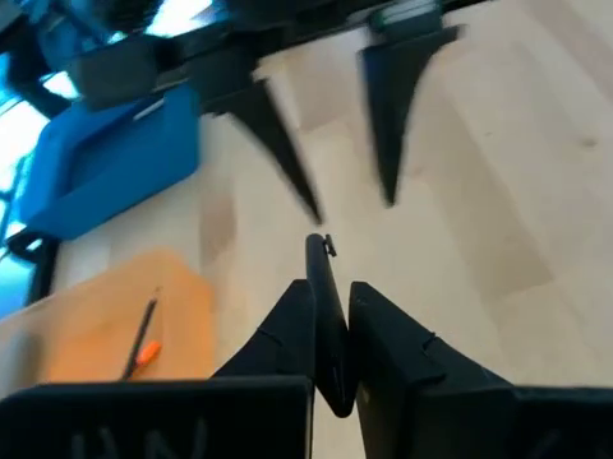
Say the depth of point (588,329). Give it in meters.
That's 0.249 m.

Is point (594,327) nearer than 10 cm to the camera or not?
no

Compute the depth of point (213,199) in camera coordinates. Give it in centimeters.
46.0 cm from the camera.

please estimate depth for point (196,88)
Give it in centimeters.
It's about 16.1 cm away.

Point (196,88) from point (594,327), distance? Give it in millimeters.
They're about 260 mm apart.

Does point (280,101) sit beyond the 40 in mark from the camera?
no

